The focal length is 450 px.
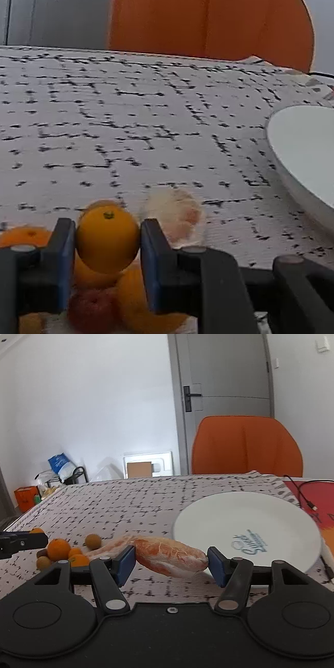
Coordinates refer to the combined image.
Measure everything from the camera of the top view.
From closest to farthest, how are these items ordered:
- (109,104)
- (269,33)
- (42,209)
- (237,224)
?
1. (42,209)
2. (237,224)
3. (109,104)
4. (269,33)

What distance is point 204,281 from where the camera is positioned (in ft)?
0.300

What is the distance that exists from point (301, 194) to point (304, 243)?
3.5cm

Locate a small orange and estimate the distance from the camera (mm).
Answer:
[107, 240], 135 mm

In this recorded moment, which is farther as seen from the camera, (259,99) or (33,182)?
(259,99)

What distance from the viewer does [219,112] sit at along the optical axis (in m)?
0.444

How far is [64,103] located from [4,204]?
15.3 centimetres

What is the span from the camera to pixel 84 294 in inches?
8.06

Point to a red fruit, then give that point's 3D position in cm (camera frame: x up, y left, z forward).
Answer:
(92, 312), at (-6.9, 3.4, 20.1)

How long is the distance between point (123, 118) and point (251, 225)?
153 mm

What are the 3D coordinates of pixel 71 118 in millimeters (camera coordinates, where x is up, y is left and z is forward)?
(41, 80, 367)

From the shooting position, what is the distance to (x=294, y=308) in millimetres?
83

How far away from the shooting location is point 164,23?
755 millimetres

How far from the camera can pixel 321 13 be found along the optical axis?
1234mm

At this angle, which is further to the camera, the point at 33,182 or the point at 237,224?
the point at 237,224

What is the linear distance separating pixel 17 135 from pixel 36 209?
8.6cm

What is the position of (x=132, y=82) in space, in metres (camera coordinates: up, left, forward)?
(0.087, 0.035, 0.454)

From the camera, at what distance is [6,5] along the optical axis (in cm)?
152.2

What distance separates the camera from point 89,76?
0.455 m
